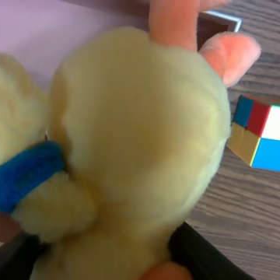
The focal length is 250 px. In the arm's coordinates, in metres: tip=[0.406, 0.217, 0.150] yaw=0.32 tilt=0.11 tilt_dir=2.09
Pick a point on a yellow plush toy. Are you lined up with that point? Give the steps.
Yellow plush toy: at (114, 148)
Where the gripper would land: (103, 231)
Gap right in the image: about 0.003 m
Gap up in the image: about 0.036 m
Image right, in the arm's axes = (cos(yaw), sin(yaw)) = (cos(0.32), sin(0.32)) = (0.949, 0.315)
Image up, in the arm's axes = (-sin(yaw), cos(yaw)) = (-0.315, 0.949)
Move = gap right * image right + gap up * image up = 0.003 * (0.949, 0.315) + 0.036 * (-0.315, 0.949) = (-0.008, 0.035) m
New position = tip + move = (0.406, 0.217) + (-0.008, 0.035) = (0.398, 0.252) m
Distance to move = sqrt((-0.008)^2 + 0.035^2) = 0.036 m
Lined up (within 0.02 m)? 0.036 >= 0.02, so no
